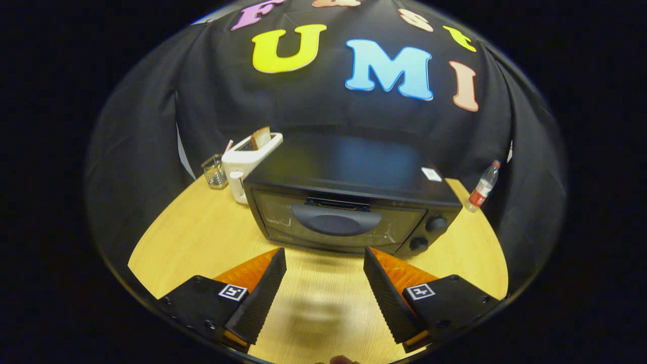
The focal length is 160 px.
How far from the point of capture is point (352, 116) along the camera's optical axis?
592 millimetres

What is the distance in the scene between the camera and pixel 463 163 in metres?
0.62

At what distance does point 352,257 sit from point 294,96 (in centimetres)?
65.7

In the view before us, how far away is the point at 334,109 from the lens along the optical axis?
58.1cm

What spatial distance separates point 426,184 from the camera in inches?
8.46

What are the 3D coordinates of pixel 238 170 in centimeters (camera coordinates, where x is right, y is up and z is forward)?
(-21.0, 3.7, 33.9)

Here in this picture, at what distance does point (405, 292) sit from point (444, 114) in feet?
2.54

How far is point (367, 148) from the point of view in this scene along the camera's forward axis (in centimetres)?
32.3

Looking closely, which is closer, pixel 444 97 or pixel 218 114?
pixel 444 97

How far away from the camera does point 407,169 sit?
10.03 inches

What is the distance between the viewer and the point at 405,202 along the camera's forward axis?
0.18 m

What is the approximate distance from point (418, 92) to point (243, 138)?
819 mm

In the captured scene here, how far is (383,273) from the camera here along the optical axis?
0.304 ft

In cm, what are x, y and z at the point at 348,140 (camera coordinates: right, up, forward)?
(4.6, 11.7, 36.3)

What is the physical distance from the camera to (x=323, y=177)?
0.22 meters

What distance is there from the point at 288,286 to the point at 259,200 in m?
0.18

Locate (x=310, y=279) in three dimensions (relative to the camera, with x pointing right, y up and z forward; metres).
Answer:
(-0.031, -0.197, 0.243)

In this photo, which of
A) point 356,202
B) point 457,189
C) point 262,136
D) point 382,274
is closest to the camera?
point 382,274

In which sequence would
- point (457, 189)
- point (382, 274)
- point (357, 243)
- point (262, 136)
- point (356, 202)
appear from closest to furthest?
1. point (382, 274)
2. point (356, 202)
3. point (357, 243)
4. point (262, 136)
5. point (457, 189)

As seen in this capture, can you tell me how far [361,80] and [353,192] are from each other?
1.866 feet

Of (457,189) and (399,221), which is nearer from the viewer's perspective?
(399,221)

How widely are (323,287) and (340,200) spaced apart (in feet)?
0.62

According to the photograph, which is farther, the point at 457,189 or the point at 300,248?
the point at 457,189
